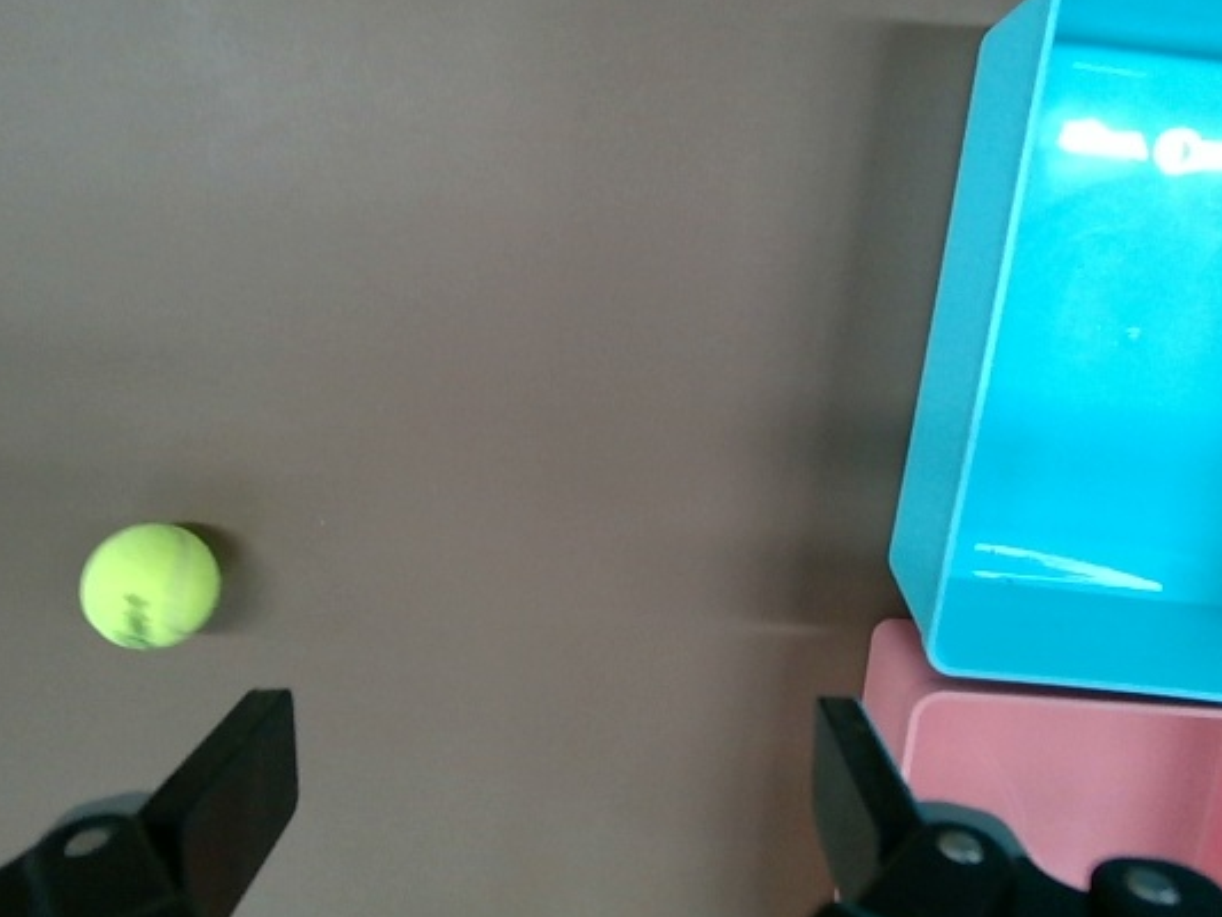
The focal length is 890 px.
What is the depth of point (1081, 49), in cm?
45.6
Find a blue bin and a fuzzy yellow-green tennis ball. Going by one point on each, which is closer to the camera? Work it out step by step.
Blue bin: pixel (1122, 521), depth ≈ 50.3 cm
Fuzzy yellow-green tennis ball: pixel (147, 583), depth ≈ 45.4 cm
Comparison: 45.4 < 50.3
Closer to the camera: fuzzy yellow-green tennis ball
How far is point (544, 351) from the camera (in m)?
0.483
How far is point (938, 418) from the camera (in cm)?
44.3
